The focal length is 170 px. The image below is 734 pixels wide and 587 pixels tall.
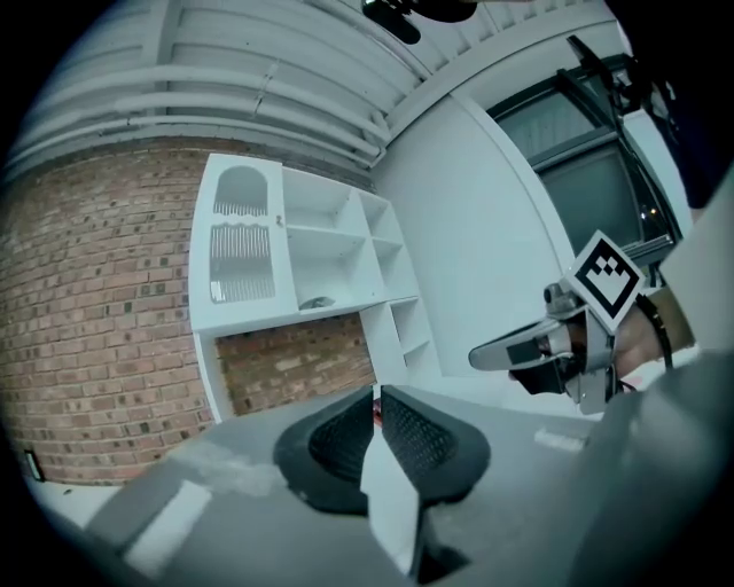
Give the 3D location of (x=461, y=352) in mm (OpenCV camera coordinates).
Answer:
(606, 386, 1076)

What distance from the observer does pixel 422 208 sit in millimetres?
1187

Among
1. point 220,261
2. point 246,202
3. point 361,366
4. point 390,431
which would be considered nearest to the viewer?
point 390,431

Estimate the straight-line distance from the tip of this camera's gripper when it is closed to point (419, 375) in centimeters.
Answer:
105.2

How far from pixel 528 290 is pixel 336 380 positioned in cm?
115.3

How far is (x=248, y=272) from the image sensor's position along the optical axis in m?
0.435

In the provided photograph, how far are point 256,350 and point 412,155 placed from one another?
5.566 ft

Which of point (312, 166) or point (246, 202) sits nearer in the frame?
point (246, 202)

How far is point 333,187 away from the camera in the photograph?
798mm

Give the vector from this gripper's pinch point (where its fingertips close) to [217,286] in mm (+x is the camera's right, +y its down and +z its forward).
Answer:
(-421, -80, 260)

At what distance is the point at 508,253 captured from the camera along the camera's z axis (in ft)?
2.723

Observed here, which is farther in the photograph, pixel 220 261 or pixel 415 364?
pixel 415 364

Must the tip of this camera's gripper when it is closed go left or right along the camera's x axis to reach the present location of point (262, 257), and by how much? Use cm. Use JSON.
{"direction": "left", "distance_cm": 34.5}

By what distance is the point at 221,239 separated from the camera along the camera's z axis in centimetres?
39.8

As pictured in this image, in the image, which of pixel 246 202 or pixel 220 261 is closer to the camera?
pixel 220 261

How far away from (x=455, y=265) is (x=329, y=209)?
870 mm

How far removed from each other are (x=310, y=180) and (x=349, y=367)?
97.9 centimetres

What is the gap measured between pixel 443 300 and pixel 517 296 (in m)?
0.475

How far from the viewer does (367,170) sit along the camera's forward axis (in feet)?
4.938

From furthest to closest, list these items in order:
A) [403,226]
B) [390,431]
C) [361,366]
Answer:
1. [403,226]
2. [361,366]
3. [390,431]

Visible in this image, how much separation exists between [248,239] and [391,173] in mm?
1386

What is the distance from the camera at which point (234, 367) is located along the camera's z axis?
56.6 cm

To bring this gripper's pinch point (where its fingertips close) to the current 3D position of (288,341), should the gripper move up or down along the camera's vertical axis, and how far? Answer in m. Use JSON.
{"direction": "down", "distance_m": 0.155}

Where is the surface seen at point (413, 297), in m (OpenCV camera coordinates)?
(0.223, 0.008, 0.930)

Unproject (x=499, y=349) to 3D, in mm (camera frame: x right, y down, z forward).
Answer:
(132, 55, 153)

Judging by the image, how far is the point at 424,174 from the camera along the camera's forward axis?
1128 millimetres

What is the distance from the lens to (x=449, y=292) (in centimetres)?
111.7
